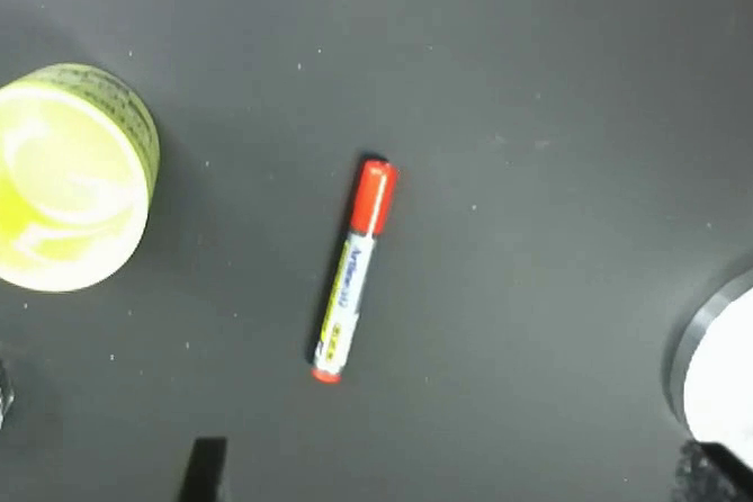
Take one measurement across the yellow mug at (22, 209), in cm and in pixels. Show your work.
Real size ≈ 8.7 cm
Endpoints: (19, 79), (25, 287)
Size in pixels = √((25 - 19)² + (287 - 79)²) = 208 px
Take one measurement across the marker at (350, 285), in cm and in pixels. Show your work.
Real size ≈ 13.2 cm
Endpoints: (326, 382), (382, 159)
Size in pixels = √((382 - 326)² + (382 - 159)²) = 230 px
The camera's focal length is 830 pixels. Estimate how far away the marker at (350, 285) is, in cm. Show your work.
Depth = focal length · real size / size in pixels = 830 · 13.2 / 230 = 47.6 cm
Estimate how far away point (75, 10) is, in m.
0.406
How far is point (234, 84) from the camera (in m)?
0.427
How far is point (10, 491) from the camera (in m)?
0.526
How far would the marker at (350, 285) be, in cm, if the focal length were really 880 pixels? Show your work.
Depth = focal length · real size / size in pixels = 880 · 13.2 / 230 = 50.5 cm
